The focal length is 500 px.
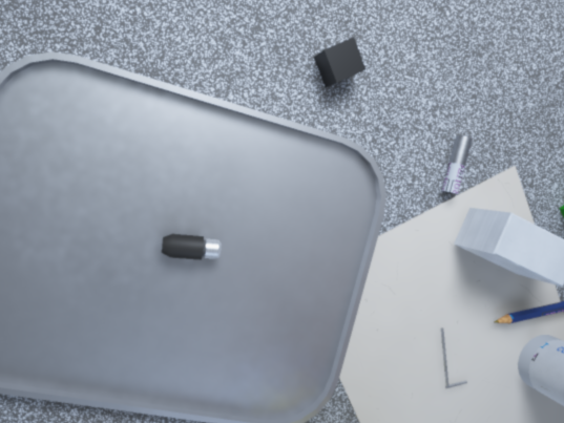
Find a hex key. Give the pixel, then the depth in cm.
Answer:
(445, 364), 46.0 cm

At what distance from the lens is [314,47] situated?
40.7 cm

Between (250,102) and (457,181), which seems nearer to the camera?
(250,102)

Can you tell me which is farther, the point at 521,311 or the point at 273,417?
the point at 521,311

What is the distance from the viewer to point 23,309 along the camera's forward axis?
1.196ft

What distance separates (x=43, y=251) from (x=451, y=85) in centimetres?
36.3

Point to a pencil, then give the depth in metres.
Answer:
(542,311), 0.473 metres

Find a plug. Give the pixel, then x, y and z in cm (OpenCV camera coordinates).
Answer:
(190, 247), at (-6.9, 2.7, 37.4)

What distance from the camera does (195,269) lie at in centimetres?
39.5

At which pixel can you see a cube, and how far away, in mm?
(339, 62), 386 mm

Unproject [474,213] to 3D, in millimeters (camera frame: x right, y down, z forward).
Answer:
(170, 2, 444)

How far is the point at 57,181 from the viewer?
36.3 centimetres

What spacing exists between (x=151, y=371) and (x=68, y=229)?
13.0 centimetres

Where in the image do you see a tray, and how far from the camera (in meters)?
(100, 272), 0.376 meters

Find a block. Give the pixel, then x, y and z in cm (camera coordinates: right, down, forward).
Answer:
(517, 245), at (19.0, 2.7, 40.4)

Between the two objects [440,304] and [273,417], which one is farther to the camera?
[440,304]

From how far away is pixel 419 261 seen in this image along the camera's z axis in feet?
1.465

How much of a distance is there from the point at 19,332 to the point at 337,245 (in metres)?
0.260

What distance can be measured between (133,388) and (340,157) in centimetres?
25.3

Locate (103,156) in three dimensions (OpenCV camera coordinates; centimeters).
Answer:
(-13.4, -4.1, 37.0)

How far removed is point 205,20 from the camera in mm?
384

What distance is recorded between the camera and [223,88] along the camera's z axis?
1.284ft

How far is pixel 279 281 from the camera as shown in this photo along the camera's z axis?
1.357 feet
